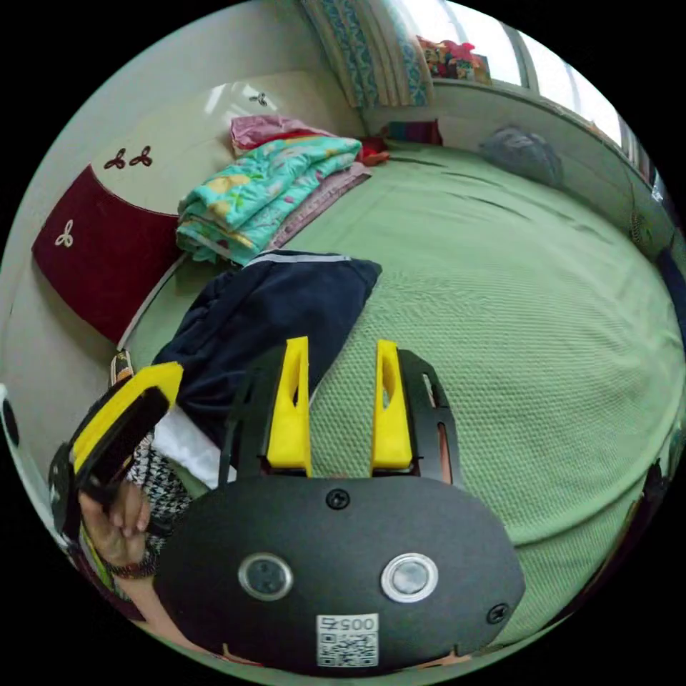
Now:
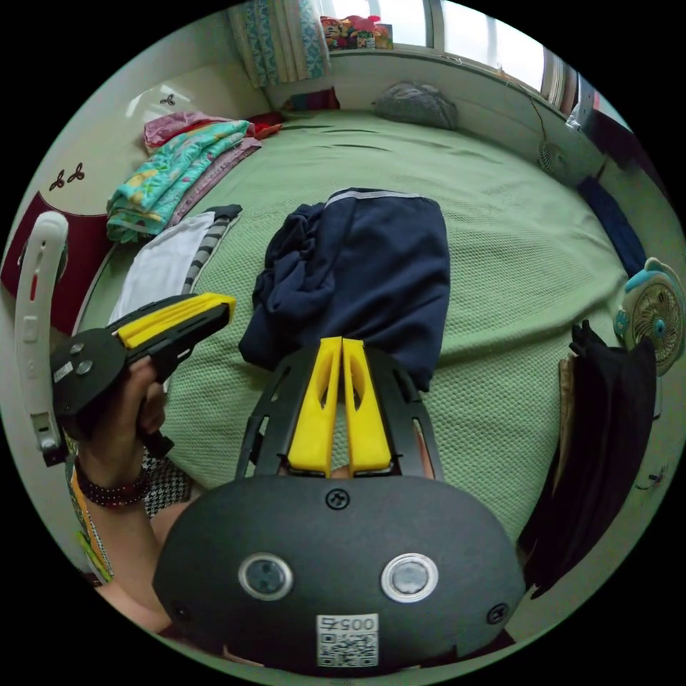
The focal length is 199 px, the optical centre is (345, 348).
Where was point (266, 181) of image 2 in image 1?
[402, 230]
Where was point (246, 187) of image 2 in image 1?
[371, 230]
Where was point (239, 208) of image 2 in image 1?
[381, 269]
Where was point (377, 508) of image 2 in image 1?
on the gripper
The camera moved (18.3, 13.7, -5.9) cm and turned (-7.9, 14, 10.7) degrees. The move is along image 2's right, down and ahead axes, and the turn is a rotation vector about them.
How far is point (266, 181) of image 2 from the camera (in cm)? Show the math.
Match in image 1: (402, 230)
Lens distortion: too large to triangulate
Depth by eye: about 38.5 cm
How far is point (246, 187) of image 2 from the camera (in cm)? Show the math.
Match in image 1: (371, 230)
Lens distortion: too large to triangulate
Depth by eye: about 38.9 cm
